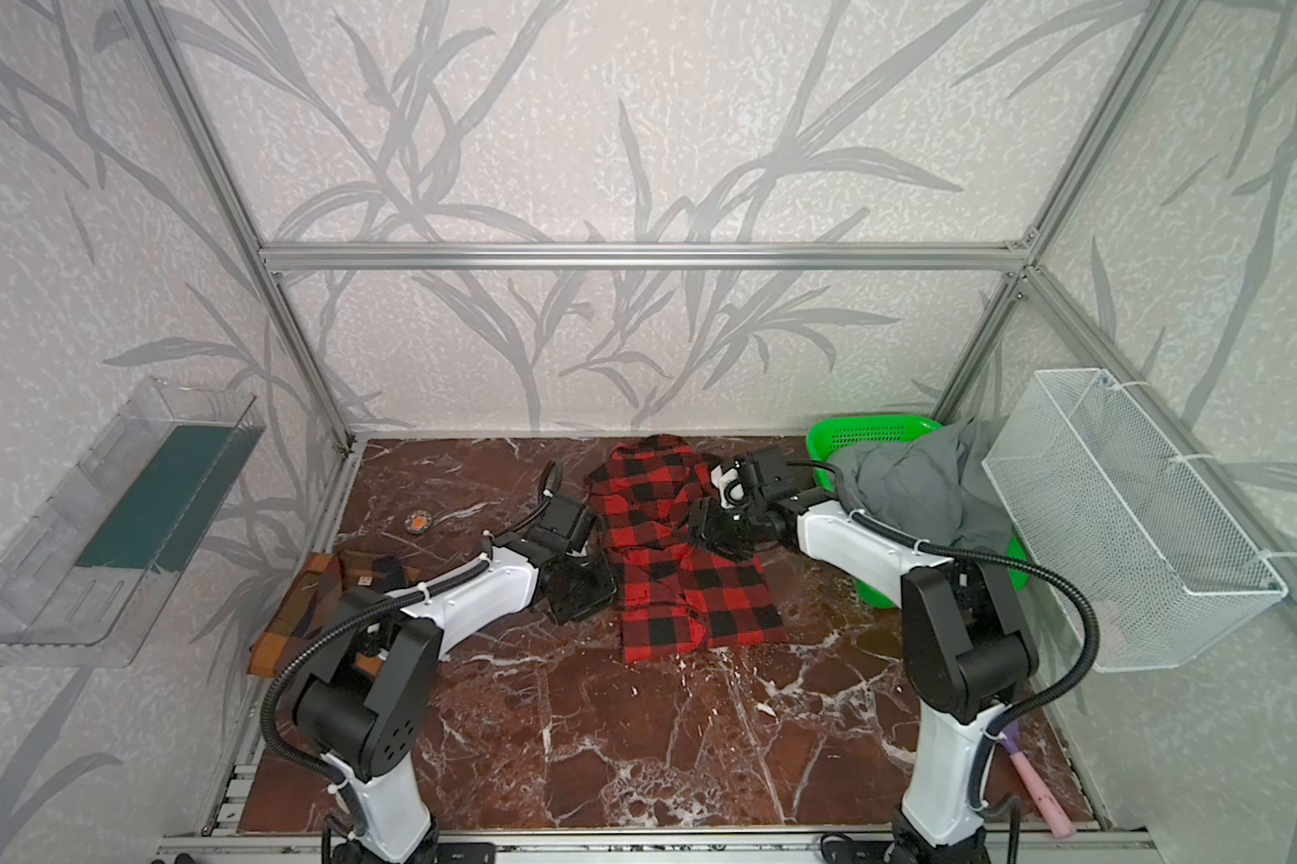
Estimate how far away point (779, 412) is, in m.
1.257
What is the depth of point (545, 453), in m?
1.229
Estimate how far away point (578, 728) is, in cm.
87.9
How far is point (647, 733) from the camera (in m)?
0.877
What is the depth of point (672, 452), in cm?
120.2
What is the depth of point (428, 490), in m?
1.168
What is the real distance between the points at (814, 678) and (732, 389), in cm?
56.6
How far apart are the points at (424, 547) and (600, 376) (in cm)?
45.5
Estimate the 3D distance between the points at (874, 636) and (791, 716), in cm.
20.4
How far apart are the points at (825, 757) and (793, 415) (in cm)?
67.7
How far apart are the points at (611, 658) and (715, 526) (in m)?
0.262
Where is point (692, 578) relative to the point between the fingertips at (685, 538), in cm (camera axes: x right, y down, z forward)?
1.1, 6.4, 0.2
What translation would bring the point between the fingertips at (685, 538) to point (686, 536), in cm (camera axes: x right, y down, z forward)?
-0.8, -0.8, -7.8
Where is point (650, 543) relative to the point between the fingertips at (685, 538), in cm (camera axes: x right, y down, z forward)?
-5.2, 1.5, 6.0
